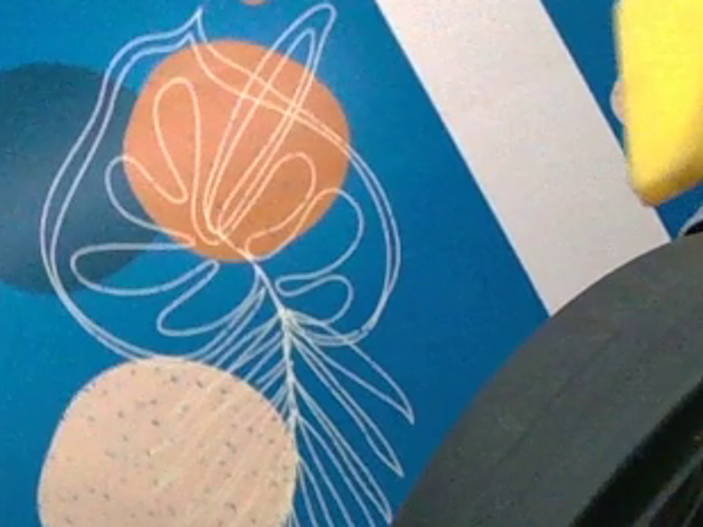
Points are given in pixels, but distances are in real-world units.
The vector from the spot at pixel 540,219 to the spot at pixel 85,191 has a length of 33 cm.
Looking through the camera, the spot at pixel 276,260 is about 65 cm away.
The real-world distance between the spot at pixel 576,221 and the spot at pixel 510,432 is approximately 65 cm.
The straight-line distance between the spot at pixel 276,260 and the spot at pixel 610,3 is 35 cm.
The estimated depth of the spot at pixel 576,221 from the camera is 70 cm.
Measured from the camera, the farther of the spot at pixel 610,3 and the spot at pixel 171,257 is the spot at pixel 610,3.
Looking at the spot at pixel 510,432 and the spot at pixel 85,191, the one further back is the spot at pixel 85,191.
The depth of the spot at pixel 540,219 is 69 cm.
